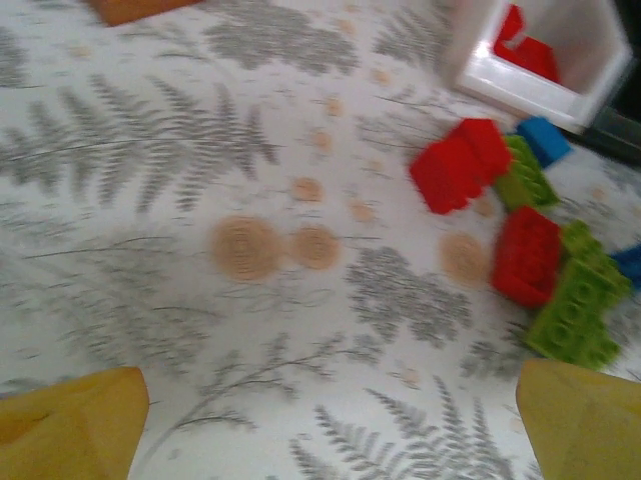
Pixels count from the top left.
### Which way should the camera pan to bring the lime green lego @ column 524, row 185 to the centre of the view, left or right?
right

### If the camera swivels sideways, in which direction, left or right, does the lime green lego @ column 524, row 185 get centred before it is lost?
right

### Which vertical edge of the frame is not the closest one to the blue lego @ column 544, row 137, right or left?
left

